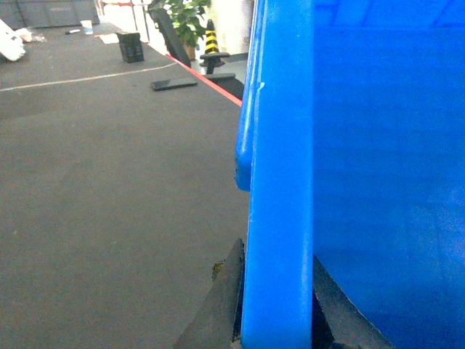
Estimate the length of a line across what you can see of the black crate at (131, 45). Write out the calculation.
Real size ~ 10.7 cm
Edges: (120, 48), (141, 44)
Size in pixels = sqrt((141 - 120)**2 + (48 - 44)**2) = 21 px
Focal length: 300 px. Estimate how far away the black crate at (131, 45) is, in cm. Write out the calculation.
Distance = focal length * real size / size in pixels = 300 * 10.7 / 21 = 152.9 cm
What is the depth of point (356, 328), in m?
0.07
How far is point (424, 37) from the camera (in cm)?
26.9
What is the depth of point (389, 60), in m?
0.26
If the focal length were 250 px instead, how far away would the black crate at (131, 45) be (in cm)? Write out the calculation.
Distance = focal length * real size / size in pixels = 250 * 10.7 / 21 = 127.4 cm
